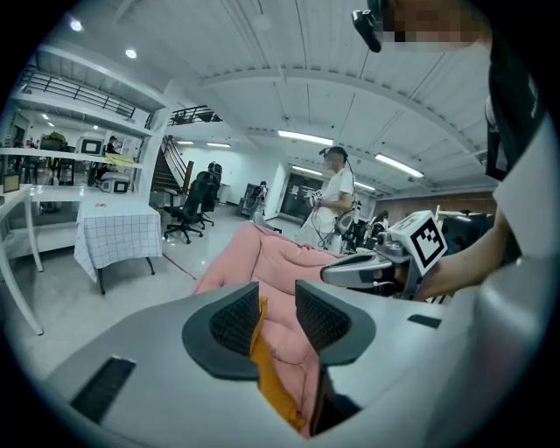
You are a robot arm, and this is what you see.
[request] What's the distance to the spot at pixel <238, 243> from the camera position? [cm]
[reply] 54.1 cm
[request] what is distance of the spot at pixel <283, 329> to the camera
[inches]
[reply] 17.9 in
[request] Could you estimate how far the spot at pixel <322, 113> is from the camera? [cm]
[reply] 198.4 cm
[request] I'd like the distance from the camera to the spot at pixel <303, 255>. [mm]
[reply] 551 mm
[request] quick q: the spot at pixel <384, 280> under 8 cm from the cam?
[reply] no
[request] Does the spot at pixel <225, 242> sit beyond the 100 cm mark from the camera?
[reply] yes
